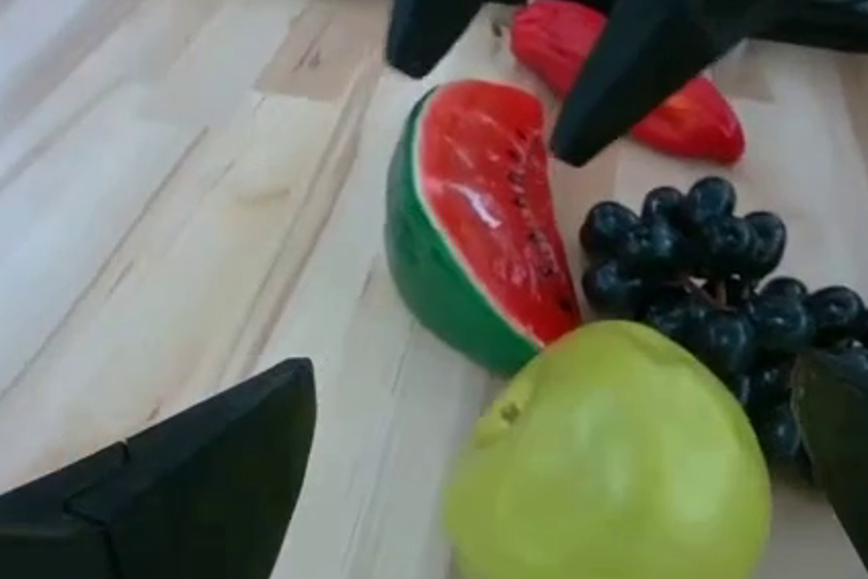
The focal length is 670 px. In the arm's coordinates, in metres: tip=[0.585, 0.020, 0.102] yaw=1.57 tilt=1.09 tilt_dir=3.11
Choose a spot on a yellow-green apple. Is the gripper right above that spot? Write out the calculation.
Yellow-green apple: at (612, 481)
Going straight down, the gripper lands at: (535, 485)
Offset right in the image ≈ 0.014 m
Offset up in the image ≈ -0.002 m
Image right, in the arm's axes = (cos(yaw), sin(yaw)) = (cos(1.57), sin(1.57)) = (0.001, 1.000)
Image up, in the arm's axes = (-sin(yaw), cos(yaw)) = (-1.000, 0.001)
Move = offset right * image right + offset up * image up = 0.014 * (0.001, 1.000) + (-0.002) * (-1.000, 0.001) = (0.002, 0.014) m
Goal = tip + move = (0.585, 0.020) + (0.002, 0.014) = (0.587, 0.034) m
Length of the move = sqrt(0.002^2 + 0.014^2) = 0.014 m
Lined up (within 0.02 m)? 0.014 < 0.02, so yes
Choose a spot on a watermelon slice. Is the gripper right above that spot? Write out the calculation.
Watermelon slice: at (472, 220)
Going straight down, the gripper lands at: (535, 485)
Offset right in the image ≈ -0.015 m
Offset up in the image ≈ 0.103 m
Image right, in the arm's axes = (cos(yaw), sin(yaw)) = (cos(1.57), sin(1.57)) = (0.001, 1.000)
Image up, in the arm's axes = (-sin(yaw), cos(yaw)) = (-1.000, 0.001)
Move = offset right * image right + offset up * image up = -0.015 * (0.001, 1.000) + 0.103 * (-1.000, 0.001) = (-0.103, -0.015) m
Goal = tip + move = (0.585, 0.020) + (-0.103, -0.015) = (0.482, 0.005) m
Length of the move = sqrt((-0.103)^2 + (-0.015)^2) = 0.104 m
Lined up (within 0.02 m)? 0.104 >= 0.02, so no
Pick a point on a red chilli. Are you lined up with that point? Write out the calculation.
Red chilli: at (688, 120)
Going straight down, the gripper lands at: (535, 485)
Offset right in the image ≈ 0.076 m
Offset up in the image ≈ 0.180 m
Image right, in the arm's axes = (cos(yaw), sin(yaw)) = (cos(1.57), sin(1.57)) = (0.001, 1.000)
Image up, in the arm's axes = (-sin(yaw), cos(yaw)) = (-1.000, 0.001)
Move = offset right * image right + offset up * image up = 0.076 * (0.001, 1.000) + 0.180 * (-1.000, 0.001) = (-0.180, 0.076) m
Goal = tip + move = (0.585, 0.020) + (-0.180, 0.076) = (0.405, 0.096) m
Length of the move = sqrt((-0.180)^2 + 0.076^2) = 0.195 m
Lined up (within 0.02 m)? 0.195 >= 0.02, so no
